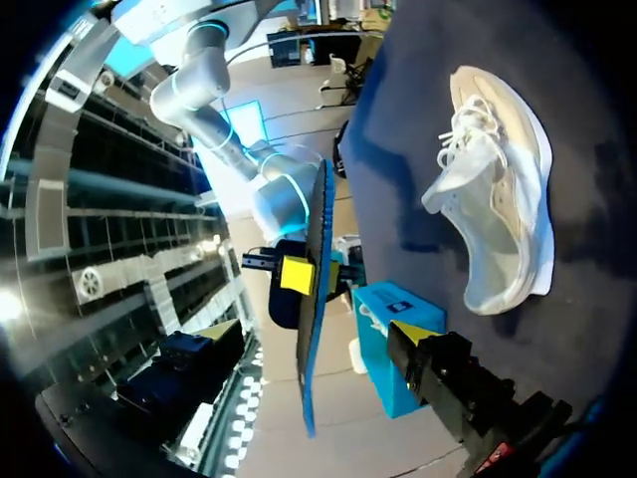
### i need the depth for the spot at (338, 92)
about 1.69 meters

### Verify: the spot at (227, 408) has smaller depth from the camera than the spot at (419, 216).
nope

### Need the closer of the spot at (270, 341) and the spot at (292, 417) to the camera.
the spot at (292, 417)

### Identify whichever of the spot at (372, 155) and the spot at (391, 175) lies farther from the camera.
the spot at (372, 155)

